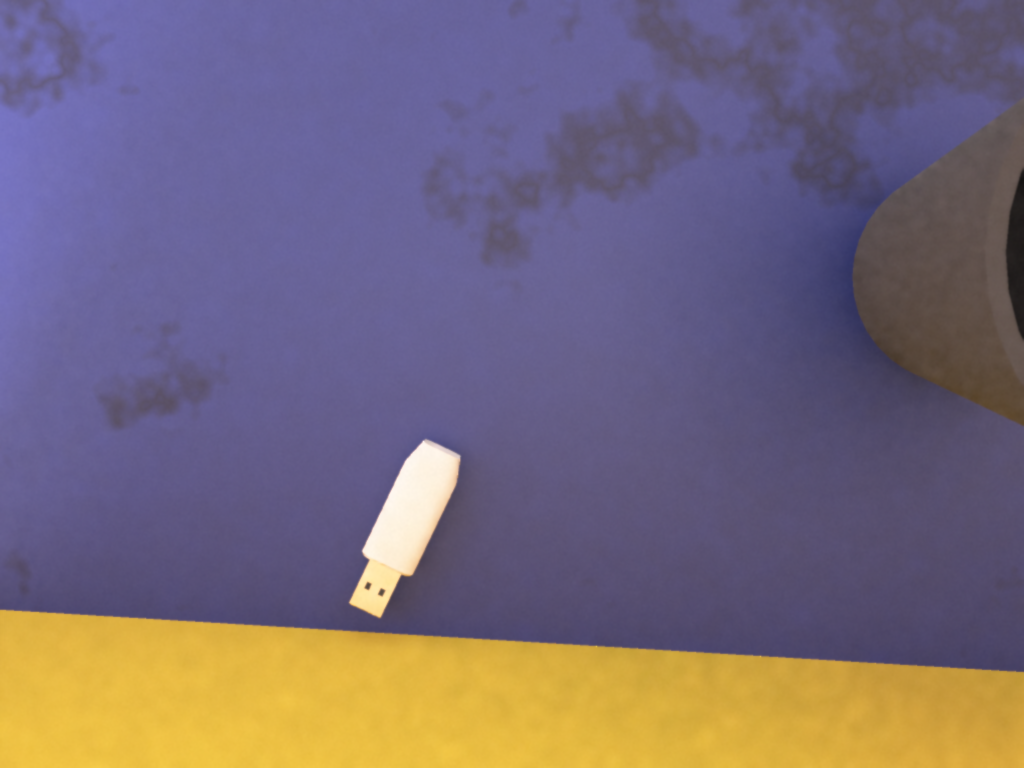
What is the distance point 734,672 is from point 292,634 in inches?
4.09

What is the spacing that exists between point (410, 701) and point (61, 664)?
0.07 metres

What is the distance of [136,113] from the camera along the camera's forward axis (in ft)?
0.97

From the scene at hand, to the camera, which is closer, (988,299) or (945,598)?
(988,299)

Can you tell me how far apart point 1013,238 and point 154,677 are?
0.22 metres

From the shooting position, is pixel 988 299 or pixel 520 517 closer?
pixel 988 299

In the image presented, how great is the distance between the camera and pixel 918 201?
0.789 feet

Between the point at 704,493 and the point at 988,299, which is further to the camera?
the point at 704,493

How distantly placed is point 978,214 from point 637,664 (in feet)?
0.46

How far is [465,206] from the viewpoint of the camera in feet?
0.97

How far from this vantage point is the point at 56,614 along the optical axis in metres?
0.30

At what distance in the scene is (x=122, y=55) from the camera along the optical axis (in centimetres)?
29.6

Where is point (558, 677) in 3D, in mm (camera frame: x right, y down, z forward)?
(10, 64, 274)

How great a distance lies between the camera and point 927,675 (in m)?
0.29

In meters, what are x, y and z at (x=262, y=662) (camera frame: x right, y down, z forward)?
(-0.054, 0.061, 0.272)

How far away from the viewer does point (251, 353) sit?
0.30 metres

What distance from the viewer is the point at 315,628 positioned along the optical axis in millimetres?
303
